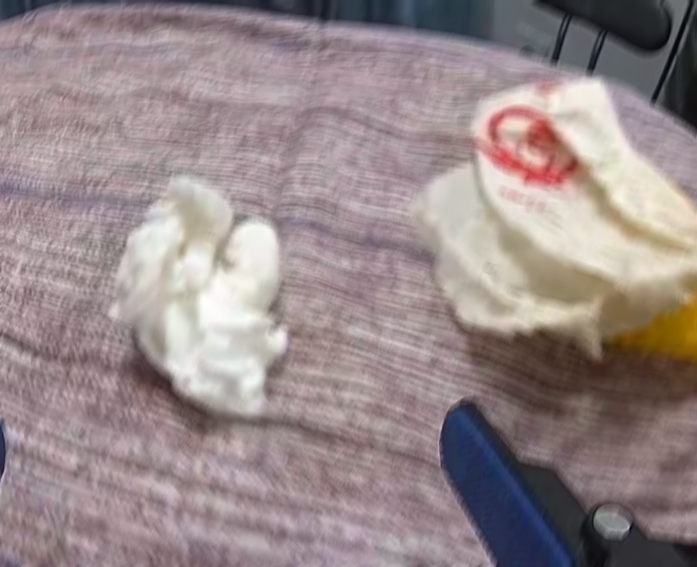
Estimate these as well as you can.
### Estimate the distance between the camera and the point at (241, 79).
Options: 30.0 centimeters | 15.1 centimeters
30.0 centimeters

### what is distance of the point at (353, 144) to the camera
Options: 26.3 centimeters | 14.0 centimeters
26.3 centimeters

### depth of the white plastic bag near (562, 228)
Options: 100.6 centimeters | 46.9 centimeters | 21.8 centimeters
21.8 centimeters

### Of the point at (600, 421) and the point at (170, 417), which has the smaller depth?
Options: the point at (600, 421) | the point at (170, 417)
the point at (170, 417)

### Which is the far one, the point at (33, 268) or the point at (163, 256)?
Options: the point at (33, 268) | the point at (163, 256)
the point at (33, 268)

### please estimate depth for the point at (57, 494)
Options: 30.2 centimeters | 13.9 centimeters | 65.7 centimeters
13.9 centimeters

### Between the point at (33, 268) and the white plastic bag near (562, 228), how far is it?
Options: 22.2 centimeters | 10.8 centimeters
22.2 centimeters

